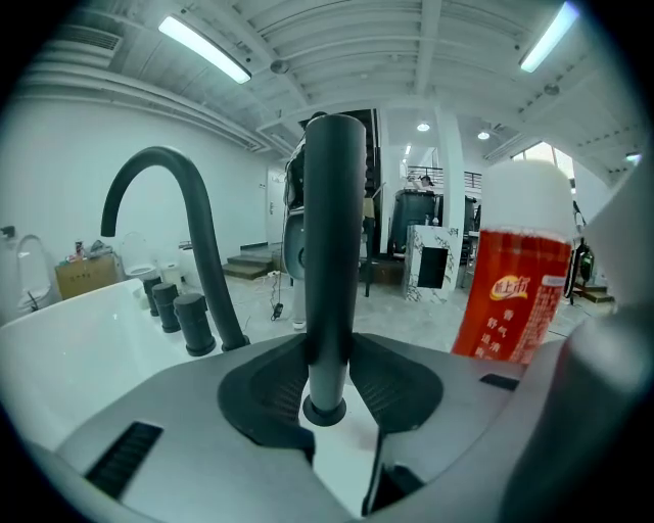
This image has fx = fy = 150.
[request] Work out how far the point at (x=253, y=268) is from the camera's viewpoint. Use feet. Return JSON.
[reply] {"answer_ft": 9.3}
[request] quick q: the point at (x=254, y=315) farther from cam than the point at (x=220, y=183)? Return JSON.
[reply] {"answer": false}
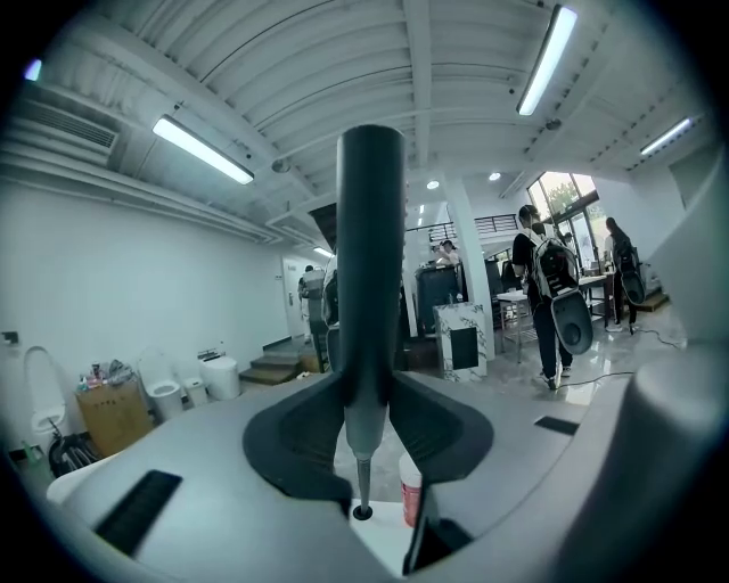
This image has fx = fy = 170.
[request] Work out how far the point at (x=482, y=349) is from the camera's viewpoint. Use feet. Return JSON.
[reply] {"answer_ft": 6.0}
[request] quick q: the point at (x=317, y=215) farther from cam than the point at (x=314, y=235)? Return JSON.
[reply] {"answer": false}
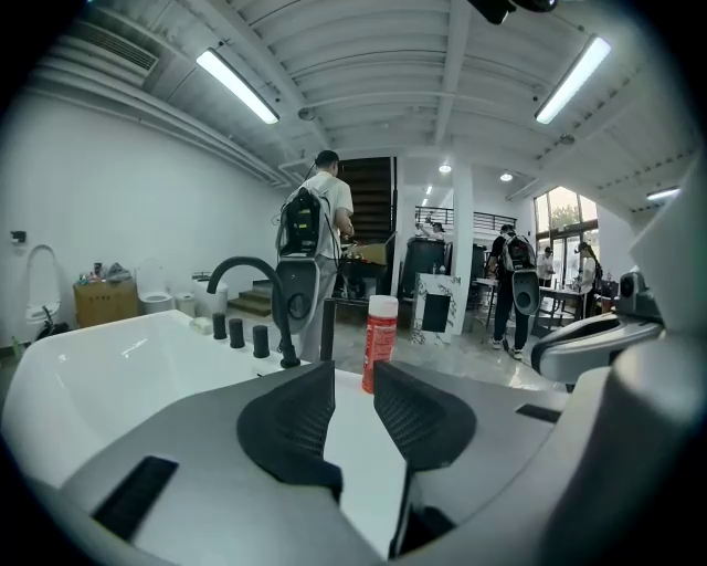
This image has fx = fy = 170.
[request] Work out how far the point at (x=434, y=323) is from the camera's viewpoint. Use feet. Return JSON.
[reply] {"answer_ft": 6.8}
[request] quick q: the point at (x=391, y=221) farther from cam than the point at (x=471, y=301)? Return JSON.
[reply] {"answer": true}
